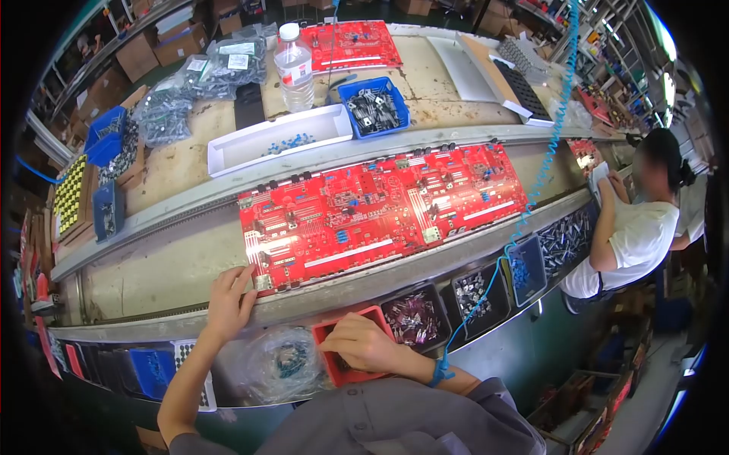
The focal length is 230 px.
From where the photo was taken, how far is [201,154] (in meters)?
0.412

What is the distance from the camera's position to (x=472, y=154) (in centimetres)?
48.3

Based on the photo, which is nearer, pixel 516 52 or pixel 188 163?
pixel 188 163

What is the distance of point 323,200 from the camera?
41.7 cm

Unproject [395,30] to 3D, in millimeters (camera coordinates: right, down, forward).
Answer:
(91, -609, 529)

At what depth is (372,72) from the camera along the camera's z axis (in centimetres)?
51.2

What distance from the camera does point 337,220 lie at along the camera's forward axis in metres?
0.410

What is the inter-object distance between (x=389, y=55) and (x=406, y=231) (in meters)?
0.480

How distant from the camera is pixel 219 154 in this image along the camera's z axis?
1.354 feet

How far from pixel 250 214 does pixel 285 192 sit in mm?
78

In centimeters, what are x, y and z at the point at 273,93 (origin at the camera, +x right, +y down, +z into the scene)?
(-21.6, -31.2, 45.4)

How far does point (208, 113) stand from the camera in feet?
1.390

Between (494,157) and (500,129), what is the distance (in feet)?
0.317

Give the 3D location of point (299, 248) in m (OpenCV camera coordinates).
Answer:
(-0.114, 0.038, 0.390)

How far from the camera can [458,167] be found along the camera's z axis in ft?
1.544

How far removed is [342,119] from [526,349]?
153.0 cm

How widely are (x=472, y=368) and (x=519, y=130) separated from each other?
116.6 cm

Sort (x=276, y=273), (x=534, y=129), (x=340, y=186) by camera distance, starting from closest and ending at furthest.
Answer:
1. (x=276, y=273)
2. (x=340, y=186)
3. (x=534, y=129)

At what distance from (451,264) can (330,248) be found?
8.61 inches

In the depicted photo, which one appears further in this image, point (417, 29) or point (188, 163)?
point (417, 29)

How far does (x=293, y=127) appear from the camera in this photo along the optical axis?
0.444 m

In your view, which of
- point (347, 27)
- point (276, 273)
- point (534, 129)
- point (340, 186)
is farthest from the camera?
point (534, 129)
